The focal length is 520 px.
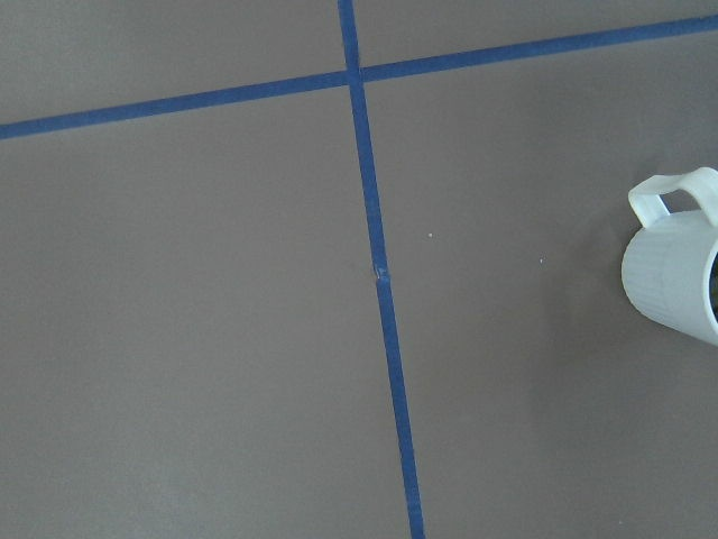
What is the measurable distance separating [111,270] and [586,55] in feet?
1.20

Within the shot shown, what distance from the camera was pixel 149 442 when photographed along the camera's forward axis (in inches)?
15.02

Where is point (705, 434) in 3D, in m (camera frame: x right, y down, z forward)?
(0.249, 0.116, 0.374)

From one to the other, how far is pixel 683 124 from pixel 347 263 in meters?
0.25

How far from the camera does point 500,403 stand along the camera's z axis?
37.6cm

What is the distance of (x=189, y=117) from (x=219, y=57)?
0.152 feet

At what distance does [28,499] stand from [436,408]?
12.22 inches

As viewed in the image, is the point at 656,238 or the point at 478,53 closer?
the point at 656,238

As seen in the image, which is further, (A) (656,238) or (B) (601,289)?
(B) (601,289)

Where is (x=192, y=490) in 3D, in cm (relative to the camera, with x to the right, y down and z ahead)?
(-12.3, 16.0, 38.3)

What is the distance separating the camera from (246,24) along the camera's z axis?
361 millimetres

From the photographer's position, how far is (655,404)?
1.226ft

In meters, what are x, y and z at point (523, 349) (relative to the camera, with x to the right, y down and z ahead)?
(0.117, 0.055, 0.374)

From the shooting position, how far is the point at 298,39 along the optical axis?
36.1 centimetres

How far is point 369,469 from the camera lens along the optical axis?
379 mm

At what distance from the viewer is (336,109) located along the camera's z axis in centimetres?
36.4

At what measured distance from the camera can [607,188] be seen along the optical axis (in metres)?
0.37

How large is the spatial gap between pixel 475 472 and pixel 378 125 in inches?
10.18

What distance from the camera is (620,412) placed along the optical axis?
14.75 inches

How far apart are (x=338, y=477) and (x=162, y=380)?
146 mm

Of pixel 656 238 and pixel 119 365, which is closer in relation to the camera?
pixel 656 238
